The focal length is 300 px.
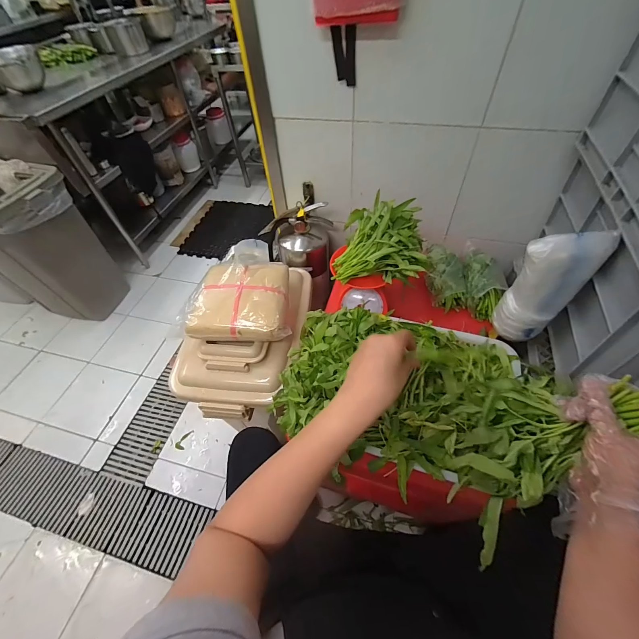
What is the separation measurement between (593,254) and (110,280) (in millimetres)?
1990

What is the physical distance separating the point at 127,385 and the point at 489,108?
5.590ft

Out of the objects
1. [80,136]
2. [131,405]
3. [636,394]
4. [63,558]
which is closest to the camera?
[636,394]

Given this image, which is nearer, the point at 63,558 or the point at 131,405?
the point at 63,558

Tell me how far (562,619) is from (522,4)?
3.091 feet

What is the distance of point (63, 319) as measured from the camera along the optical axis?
176.2 cm

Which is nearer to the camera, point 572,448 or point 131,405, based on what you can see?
point 572,448

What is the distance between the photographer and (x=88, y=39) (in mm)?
1756

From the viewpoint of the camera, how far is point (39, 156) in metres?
1.440

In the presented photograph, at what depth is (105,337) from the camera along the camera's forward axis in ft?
5.356

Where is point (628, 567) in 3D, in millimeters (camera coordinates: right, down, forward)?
(299, 240, 290)

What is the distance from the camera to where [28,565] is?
3.402ft

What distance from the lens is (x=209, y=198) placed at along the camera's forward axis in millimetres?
2564

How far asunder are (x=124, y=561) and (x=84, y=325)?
1219 mm

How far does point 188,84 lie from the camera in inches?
80.12

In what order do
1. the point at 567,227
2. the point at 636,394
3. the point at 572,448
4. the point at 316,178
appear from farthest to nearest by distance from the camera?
the point at 316,178, the point at 567,227, the point at 572,448, the point at 636,394

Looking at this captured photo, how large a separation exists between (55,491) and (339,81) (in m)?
1.715

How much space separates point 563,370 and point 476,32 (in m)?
0.702

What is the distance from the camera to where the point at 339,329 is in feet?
1.777

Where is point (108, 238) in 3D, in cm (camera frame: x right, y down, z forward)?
(-153.1, -59.0, 217.7)

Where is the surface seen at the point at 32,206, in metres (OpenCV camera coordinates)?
(-1.140, -0.448, 1.191)

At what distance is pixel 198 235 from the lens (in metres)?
2.116

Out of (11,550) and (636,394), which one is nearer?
(636,394)
